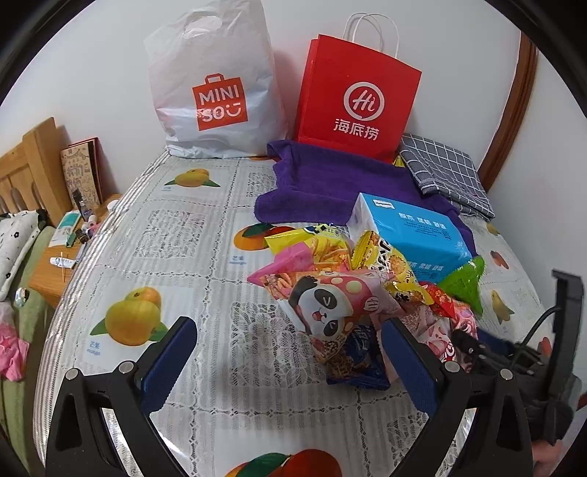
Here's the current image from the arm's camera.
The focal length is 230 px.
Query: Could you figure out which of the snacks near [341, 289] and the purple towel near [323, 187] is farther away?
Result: The purple towel.
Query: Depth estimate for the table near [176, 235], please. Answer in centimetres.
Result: 23.8 centimetres.
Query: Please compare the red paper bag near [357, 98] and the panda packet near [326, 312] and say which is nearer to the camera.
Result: The panda packet.
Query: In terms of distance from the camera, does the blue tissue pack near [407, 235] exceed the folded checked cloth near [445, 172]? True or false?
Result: False.
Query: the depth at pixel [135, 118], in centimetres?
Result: 40.0 centimetres.
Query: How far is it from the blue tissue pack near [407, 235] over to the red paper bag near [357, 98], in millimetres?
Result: 306 millimetres.
